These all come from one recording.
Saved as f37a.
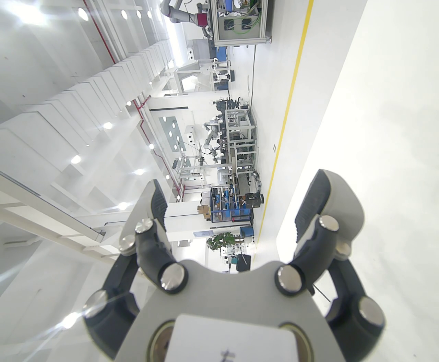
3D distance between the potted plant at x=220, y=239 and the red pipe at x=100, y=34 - 7.2 m.
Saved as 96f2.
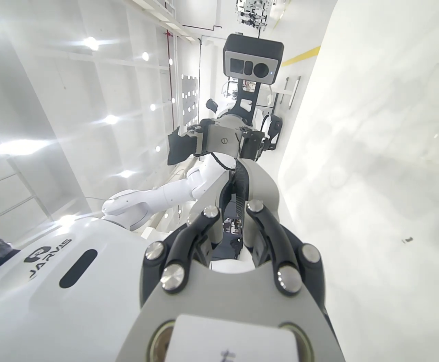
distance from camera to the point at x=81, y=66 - 3.5 m.
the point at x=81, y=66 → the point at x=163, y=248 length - 5.4 m.
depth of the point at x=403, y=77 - 0.2 m.
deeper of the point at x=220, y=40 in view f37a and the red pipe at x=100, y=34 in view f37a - The red pipe at x=100, y=34 in view f37a.
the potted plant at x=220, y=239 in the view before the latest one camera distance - 5.6 m.
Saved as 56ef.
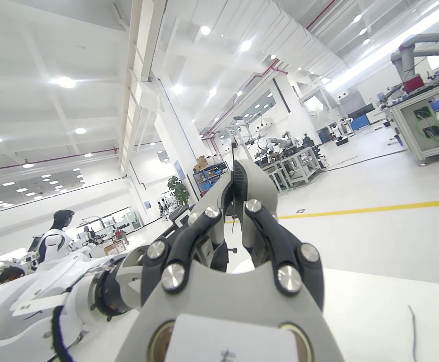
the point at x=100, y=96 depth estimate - 3.9 m.
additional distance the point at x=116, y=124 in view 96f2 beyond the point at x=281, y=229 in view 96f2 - 4.3 m.
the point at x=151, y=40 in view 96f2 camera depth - 5.1 m.
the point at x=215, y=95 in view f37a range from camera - 6.0 m.
